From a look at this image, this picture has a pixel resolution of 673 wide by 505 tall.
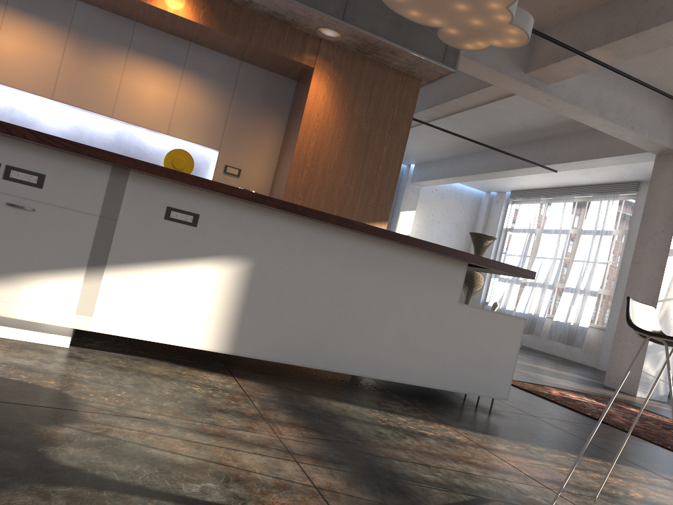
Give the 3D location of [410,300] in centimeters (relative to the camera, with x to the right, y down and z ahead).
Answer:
(29, 21, 348)

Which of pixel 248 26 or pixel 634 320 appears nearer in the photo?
pixel 634 320

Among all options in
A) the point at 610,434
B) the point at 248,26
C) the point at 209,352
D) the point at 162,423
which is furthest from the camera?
the point at 248,26

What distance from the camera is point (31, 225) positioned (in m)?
2.69

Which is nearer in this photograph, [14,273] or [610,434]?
[14,273]

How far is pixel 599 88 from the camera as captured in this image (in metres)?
7.33

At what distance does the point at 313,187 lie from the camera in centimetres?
539

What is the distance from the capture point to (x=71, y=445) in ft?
5.49

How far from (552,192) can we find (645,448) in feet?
37.0

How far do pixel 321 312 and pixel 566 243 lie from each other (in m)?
11.6

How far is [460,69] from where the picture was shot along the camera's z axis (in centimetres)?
692

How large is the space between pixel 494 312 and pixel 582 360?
387 inches

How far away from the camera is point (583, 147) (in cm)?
986

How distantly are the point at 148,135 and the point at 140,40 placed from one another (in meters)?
0.85

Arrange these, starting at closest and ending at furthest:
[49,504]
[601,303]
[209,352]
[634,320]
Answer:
[49,504] < [634,320] < [209,352] < [601,303]

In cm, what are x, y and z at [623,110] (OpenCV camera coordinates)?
(338, -200, 750)

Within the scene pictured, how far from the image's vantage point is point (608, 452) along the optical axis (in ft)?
11.3

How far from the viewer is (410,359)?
351cm

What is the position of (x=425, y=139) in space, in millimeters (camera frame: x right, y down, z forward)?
(1409, -2754, 12779)

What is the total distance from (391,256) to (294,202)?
2136 mm

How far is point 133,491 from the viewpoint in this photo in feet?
4.84

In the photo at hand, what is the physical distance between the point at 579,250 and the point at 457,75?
6428mm
